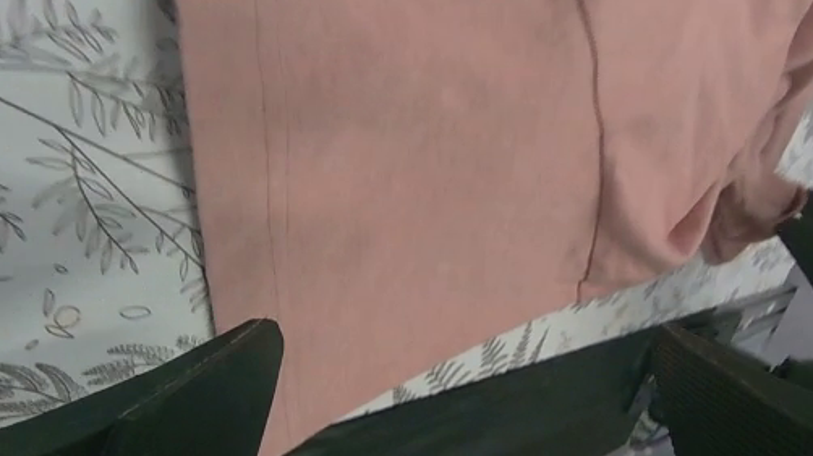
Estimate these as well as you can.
### Advance the TCP 6 centimetres along its approach direction: would it remain short of the pink cloth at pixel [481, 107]?
yep

